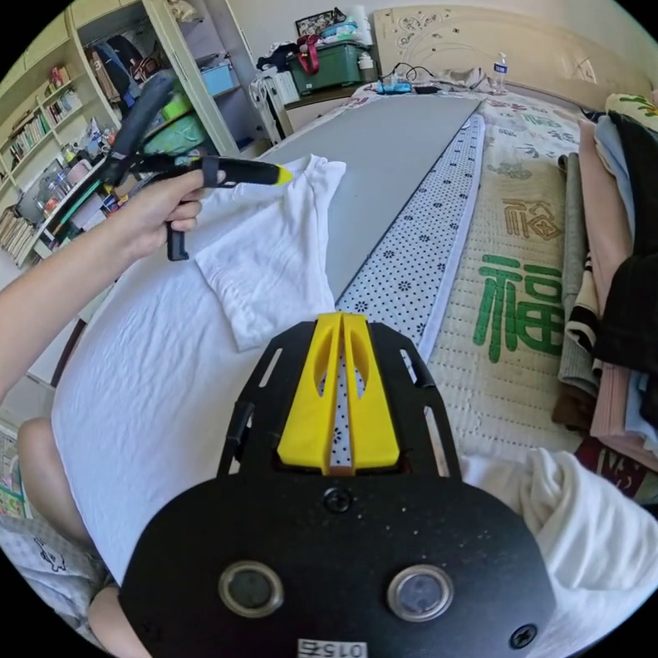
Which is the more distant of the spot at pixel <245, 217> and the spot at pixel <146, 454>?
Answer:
The spot at pixel <245, 217>
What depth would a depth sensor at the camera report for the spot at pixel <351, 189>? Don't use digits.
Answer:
Forty-four centimetres
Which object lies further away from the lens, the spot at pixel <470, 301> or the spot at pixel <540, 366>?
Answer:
The spot at pixel <470, 301>
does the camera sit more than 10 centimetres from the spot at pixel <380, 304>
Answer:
Yes
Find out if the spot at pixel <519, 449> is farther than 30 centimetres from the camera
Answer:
No
